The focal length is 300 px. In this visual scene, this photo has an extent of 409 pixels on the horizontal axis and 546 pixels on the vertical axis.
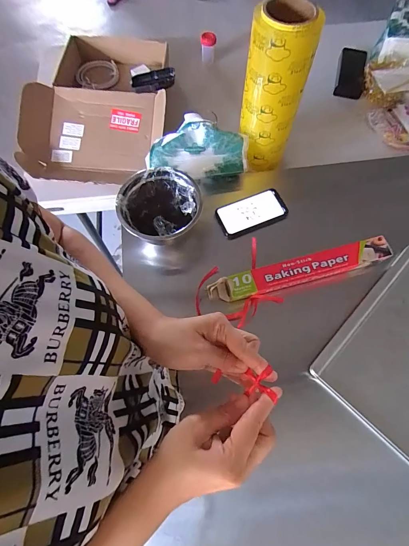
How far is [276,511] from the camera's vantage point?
0.43m

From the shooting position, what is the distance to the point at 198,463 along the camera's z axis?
0.23 meters

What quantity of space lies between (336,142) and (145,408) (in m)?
0.79

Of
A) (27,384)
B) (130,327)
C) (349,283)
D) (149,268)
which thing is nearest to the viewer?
(27,384)

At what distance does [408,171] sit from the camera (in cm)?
70.4

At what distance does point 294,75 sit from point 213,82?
1.776 ft

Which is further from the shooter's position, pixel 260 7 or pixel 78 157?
pixel 78 157

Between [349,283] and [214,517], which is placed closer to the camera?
[214,517]

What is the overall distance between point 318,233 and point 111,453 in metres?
0.74

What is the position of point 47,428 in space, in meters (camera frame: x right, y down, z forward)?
(-0.108, 0.107, 0.204)

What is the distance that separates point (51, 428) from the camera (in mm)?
206

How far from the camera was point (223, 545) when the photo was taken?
41.8cm

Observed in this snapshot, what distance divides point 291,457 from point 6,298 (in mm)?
470

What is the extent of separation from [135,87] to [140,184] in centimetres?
34.3

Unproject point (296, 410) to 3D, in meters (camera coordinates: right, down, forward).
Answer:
(0.157, 0.235, 0.505)

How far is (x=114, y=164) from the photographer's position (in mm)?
741

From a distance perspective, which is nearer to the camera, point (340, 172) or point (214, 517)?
point (214, 517)

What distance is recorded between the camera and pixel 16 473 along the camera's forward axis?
176mm

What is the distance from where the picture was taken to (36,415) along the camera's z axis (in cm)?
20.2

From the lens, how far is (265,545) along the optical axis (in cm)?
41.7

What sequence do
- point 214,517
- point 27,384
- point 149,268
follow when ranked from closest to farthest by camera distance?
point 27,384
point 214,517
point 149,268

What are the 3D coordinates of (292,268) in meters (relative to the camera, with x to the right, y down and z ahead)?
(0.159, -0.008, 0.536)

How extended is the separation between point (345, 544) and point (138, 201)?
65.1 centimetres
